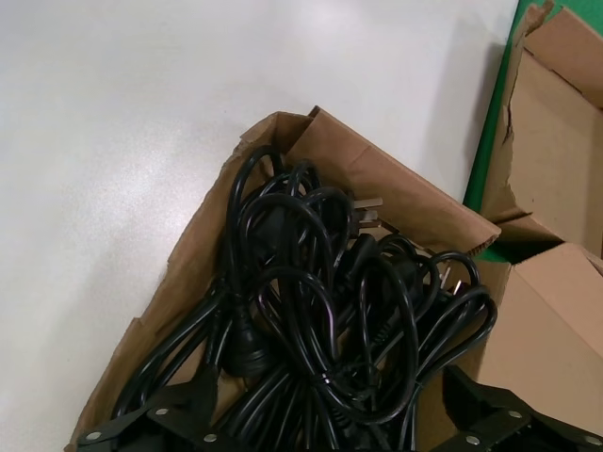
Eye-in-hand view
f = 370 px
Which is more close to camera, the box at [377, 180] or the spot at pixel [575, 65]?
The box at [377, 180]
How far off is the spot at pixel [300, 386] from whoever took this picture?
227mm
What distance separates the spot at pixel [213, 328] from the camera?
226mm
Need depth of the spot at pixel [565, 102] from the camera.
427mm
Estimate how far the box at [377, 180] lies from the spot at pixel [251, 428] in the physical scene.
183mm
